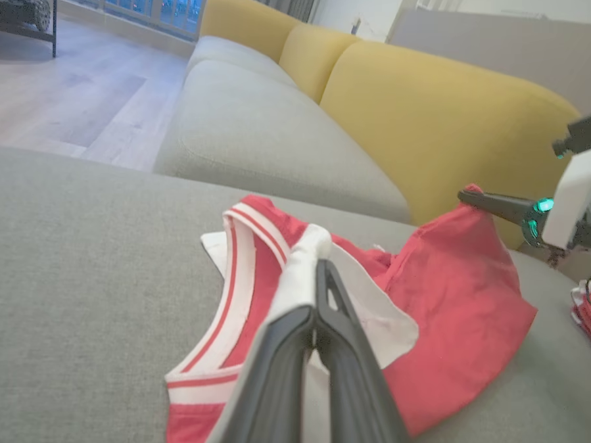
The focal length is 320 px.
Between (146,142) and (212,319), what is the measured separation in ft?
4.381

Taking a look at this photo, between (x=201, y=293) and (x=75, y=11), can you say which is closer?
(x=201, y=293)

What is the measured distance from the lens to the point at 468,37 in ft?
4.032

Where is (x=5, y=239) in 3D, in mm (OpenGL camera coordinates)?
(-209, -13, -235)

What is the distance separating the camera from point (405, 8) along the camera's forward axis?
1.711m

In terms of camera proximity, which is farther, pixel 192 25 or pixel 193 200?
pixel 192 25

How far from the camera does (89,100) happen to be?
1539mm

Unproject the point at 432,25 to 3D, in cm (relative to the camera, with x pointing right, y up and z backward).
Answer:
(62.1, 88.9, -146.1)

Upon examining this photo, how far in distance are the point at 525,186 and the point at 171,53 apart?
3.509 metres

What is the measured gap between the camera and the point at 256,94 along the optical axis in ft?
3.486

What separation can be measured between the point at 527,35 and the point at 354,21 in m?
1.512

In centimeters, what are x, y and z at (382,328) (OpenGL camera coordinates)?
(4.8, -5.9, -17.2)

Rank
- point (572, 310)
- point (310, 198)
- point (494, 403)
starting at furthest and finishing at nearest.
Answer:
point (310, 198), point (572, 310), point (494, 403)

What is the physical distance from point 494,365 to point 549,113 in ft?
2.090

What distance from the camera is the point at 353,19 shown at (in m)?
2.264

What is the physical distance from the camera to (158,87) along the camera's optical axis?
210.4 centimetres

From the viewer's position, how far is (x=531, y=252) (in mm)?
802

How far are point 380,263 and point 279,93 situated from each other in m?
1.100

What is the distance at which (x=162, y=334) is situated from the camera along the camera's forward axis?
20.7 centimetres

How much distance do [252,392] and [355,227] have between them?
1.289 feet

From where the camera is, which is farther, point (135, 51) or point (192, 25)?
point (192, 25)

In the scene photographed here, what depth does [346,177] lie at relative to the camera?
71.6cm

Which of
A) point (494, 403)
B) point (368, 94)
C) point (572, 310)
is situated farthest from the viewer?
point (368, 94)
